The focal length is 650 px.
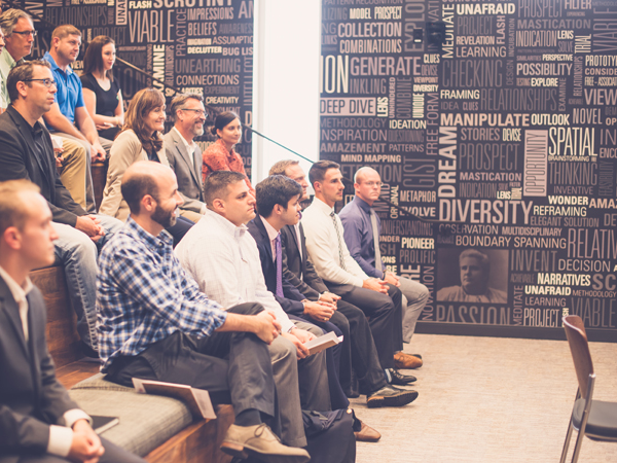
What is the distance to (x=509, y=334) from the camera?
19.0 ft

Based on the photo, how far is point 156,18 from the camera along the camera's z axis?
19.7 ft

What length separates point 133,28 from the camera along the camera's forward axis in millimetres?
6027

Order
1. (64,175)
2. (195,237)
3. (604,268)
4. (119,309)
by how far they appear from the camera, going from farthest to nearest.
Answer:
(604,268)
(64,175)
(195,237)
(119,309)

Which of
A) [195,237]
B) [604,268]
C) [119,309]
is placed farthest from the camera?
[604,268]

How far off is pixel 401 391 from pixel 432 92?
2.93m

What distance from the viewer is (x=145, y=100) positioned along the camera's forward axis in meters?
4.02

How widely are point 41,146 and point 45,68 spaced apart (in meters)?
0.36

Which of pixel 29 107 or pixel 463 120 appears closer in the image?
pixel 29 107

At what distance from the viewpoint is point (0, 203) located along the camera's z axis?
1.56 m

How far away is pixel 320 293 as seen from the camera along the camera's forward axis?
4.01 m

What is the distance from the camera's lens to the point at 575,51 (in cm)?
562

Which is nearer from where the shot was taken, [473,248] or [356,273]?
[356,273]

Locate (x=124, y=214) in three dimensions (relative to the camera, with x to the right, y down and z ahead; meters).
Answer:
(-1.10, -0.10, 3.88)

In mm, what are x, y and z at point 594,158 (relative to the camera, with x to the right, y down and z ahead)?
(2446, -619, 5650)

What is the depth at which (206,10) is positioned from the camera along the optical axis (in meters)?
5.92

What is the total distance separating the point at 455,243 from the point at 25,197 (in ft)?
15.5

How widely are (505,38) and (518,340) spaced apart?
261 centimetres

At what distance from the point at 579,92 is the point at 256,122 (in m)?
2.83

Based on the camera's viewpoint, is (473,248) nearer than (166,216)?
No

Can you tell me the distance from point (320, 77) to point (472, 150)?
4.93ft

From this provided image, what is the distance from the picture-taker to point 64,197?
323cm

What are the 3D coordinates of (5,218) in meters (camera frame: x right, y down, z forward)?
(-0.73, -0.03, 1.56)
